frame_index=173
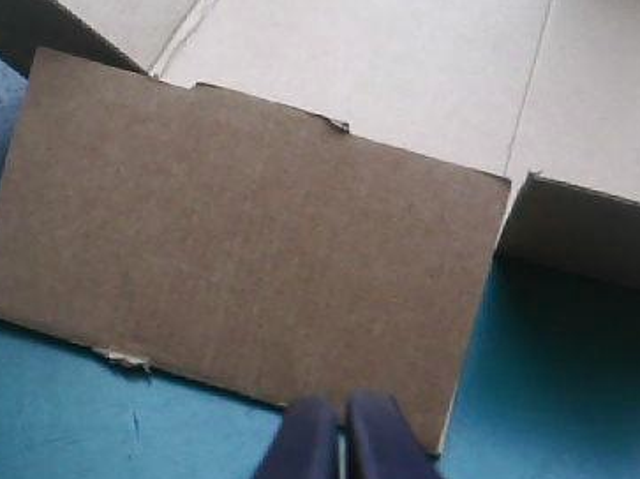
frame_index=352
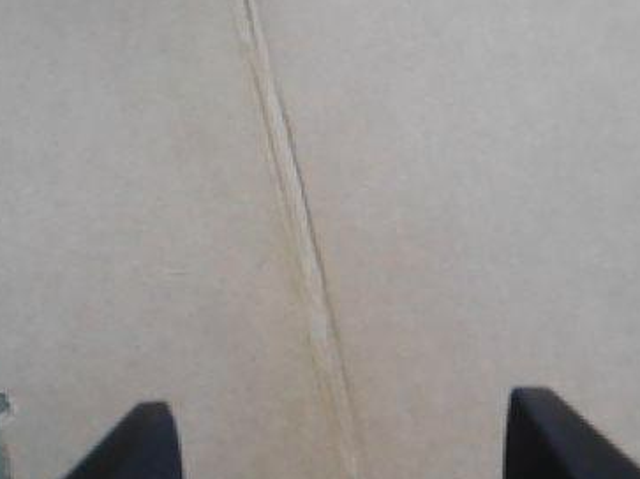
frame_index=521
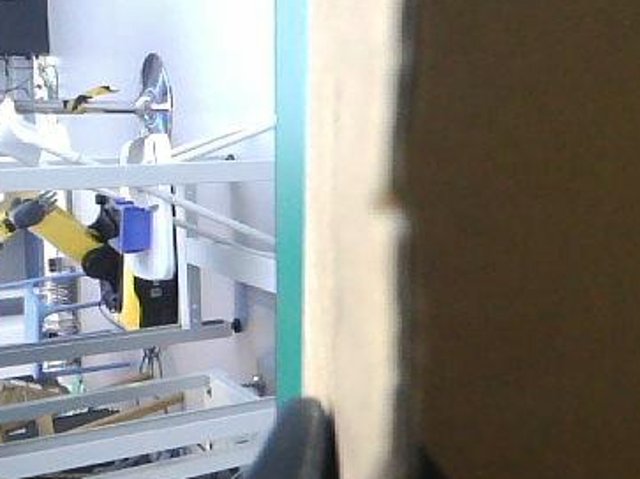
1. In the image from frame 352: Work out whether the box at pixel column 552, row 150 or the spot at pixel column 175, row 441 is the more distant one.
The box at pixel column 552, row 150
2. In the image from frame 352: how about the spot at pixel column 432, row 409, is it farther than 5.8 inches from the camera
Yes
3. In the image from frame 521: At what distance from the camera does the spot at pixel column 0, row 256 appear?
About 189.0 inches
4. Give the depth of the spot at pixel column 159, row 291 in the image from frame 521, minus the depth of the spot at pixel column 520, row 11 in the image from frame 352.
123.0 inches
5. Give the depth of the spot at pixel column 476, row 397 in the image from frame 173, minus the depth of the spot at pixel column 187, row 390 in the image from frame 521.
-117.1 inches
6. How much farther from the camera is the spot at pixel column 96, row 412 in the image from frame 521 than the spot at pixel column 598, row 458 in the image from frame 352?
127.4 inches
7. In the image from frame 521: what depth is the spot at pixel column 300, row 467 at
About 3.7 inches
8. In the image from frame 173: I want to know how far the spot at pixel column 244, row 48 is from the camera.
About 17.6 inches
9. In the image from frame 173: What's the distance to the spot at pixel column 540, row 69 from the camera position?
About 18.1 inches
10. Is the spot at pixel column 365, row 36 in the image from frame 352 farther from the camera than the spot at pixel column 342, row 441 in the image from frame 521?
Yes
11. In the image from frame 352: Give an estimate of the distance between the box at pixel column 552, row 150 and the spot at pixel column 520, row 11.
About 1.8 inches
